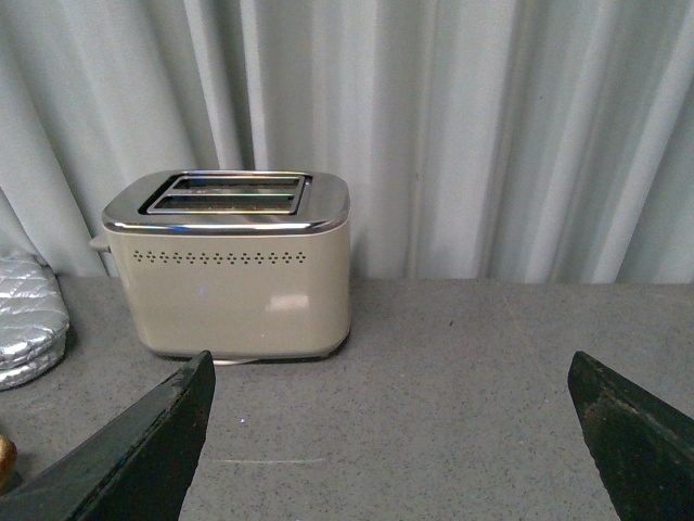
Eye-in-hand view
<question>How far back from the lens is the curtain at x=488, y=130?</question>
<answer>Its depth is about 0.537 m.</answer>
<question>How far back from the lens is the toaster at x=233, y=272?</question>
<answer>Its depth is about 0.424 m.</answer>
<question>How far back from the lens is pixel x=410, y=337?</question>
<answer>Its depth is about 0.540 m.</answer>
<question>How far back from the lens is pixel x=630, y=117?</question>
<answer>Its depth is about 0.546 m.</answer>
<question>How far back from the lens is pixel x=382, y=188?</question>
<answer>Its depth is about 0.591 m.</answer>
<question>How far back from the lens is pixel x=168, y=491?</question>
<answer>Its depth is about 0.079 m.</answer>
